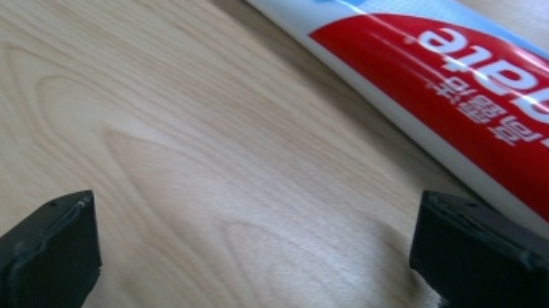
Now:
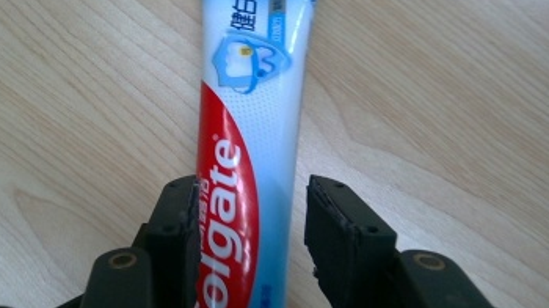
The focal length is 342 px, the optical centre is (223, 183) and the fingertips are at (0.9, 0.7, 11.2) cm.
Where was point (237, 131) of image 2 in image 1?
[422, 19]
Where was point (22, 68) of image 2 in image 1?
[124, 15]
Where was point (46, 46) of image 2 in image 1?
out of view
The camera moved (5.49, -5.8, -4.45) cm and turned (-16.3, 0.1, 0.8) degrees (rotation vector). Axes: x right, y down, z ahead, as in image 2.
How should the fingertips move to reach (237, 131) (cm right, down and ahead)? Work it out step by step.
Match in image 1: (422, 19)
Lens distortion: small
With the camera's turn undone = (422, 19) rotated by (16.3, -0.1, -0.8) degrees = (460, -127)
Shift in y = -127 - 131 = -258 px
Pixels from centre = -127 - 183 = -310 px
Depth = (focal length * move down - pixels from centre * move ahead) / shift = (342 * (-5.8) - (-310) * (-4.45)) / (-258) = (-1983.6 - 1379.5) / (-258) = -3363.1 / (-258) = 13.0 cm
Right of the camera = (x - centre x) * depth / focal length = (237 - 223) * 13.0 / 342 = 0.5 cm
Down from the camera = (y - centre y) * depth / focal length = (131 - 183) * 13.0 / 342 = -2.0 cm
Offset = (right, down, depth) - fingertips = (0.5, -2.0, 13.0) - (0.9, 0.7, 11.2) = (-0.4, -2.7, 1.8) cm
If I closed now, would that point be between the fingertips? no
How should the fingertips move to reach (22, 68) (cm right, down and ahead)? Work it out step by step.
Match in image 1: (124, 15)
Lens distortion: small
With the camera's turn undone = (124, 15) rotated by (16.3, -0.1, -0.8) degrees = (98, -128)
Shift in y = -128 - 68 = -196 px
Pixels from centre = -128 - 183 = -311 px
Depth = (focal length * move down - pixels from centre * move ahead) / shift = (342 * (-5.8) - (-311) * (-4.45)) / (-196) = (-1983.6 - 1383.95) / (-196) = -3367.55 / (-196) = 17.2 cm
Right of the camera = (x - centre x) * depth / focal length = (22 - 223) * 17.2 / 342 = -10.1 cm
Down from the camera = (y - centre y) * depth / focal length = (68 - 183) * 17.2 / 342 = -5.8 cm
Offset = (right, down, depth) - fingertips = (-10.1, -5.8, 17.2) - (0.9, 0.7, 11.2) = (-11.0, -6.5, 6.0) cm
If I closed now, would that point be between the fingertips? no
